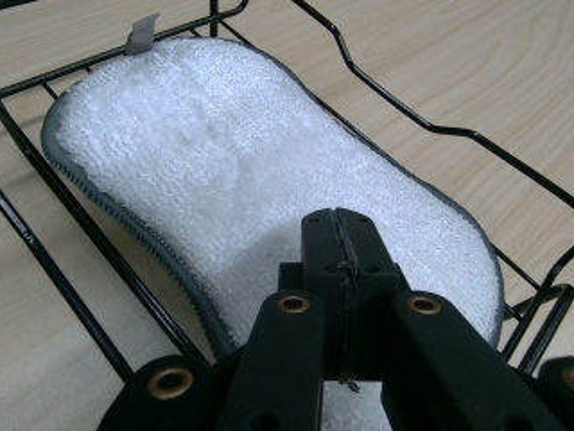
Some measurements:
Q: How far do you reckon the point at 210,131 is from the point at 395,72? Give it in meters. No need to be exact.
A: roughly 0.16 meters
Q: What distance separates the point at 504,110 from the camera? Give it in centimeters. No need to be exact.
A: roughly 25 centimeters
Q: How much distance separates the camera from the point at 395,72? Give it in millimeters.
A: roughly 251 millimeters
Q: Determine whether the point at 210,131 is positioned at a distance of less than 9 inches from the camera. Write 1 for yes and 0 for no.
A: 1
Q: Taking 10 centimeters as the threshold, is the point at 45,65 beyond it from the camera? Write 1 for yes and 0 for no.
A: 1
